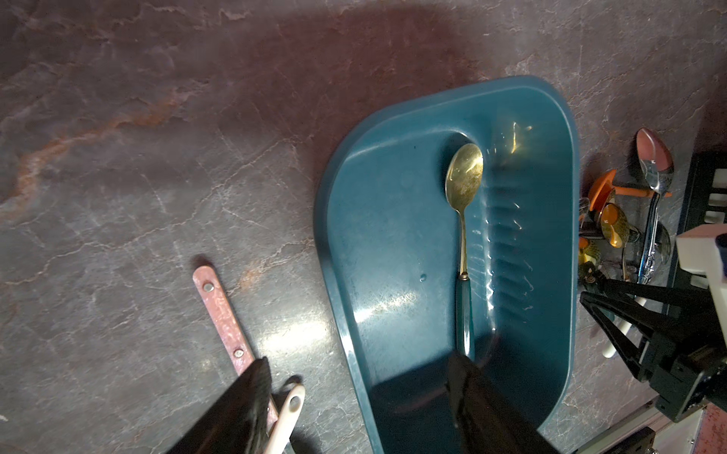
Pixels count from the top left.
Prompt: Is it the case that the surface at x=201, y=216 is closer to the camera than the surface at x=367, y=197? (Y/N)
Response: Y

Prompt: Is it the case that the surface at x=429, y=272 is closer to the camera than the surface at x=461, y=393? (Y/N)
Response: N

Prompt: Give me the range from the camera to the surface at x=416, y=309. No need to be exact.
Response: About 9 in

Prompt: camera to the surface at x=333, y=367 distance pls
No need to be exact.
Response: About 8 in

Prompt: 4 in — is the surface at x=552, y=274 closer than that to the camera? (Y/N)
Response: N

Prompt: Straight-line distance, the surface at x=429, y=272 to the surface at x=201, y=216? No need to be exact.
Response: About 7 in

